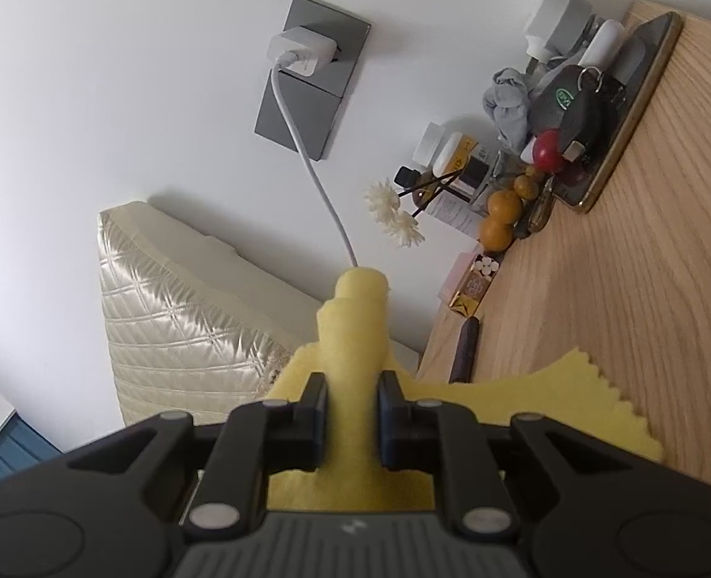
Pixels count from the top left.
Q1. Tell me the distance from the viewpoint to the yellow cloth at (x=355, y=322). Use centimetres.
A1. roughly 14.8 cm

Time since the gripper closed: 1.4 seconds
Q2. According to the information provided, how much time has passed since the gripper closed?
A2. 1.4 seconds

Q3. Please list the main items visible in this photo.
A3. Yellow cloth, black gripper, white charger and cable, wall plates, quilted cushion or headboard, keys, bottles, small orange balls, table

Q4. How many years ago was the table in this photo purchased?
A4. The photo cannot show that.

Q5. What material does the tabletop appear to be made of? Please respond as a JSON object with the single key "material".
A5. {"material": "wood"}

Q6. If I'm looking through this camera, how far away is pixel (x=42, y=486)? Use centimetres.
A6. roughly 5.4 cm

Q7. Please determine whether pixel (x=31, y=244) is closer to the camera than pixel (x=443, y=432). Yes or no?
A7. no

